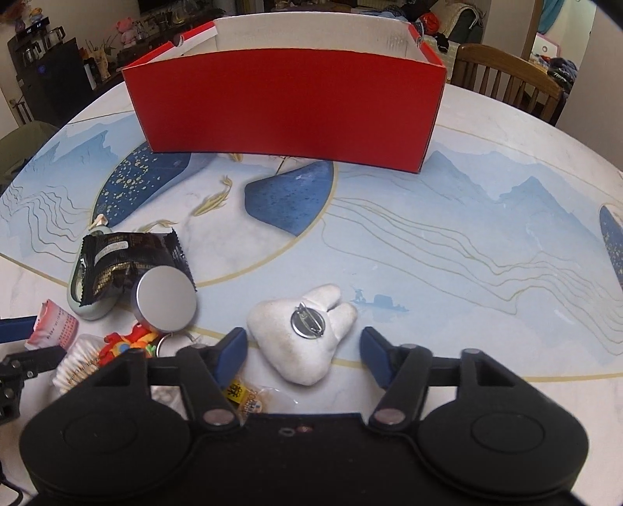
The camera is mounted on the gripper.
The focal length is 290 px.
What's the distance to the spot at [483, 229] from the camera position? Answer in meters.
Approx. 0.212 m.
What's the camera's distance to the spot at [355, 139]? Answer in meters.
Approx. 0.227 m.
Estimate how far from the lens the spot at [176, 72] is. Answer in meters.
Approx. 0.185 m.
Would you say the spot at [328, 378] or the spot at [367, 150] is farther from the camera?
The spot at [367, 150].
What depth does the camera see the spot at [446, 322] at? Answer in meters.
Approx. 0.170 m.
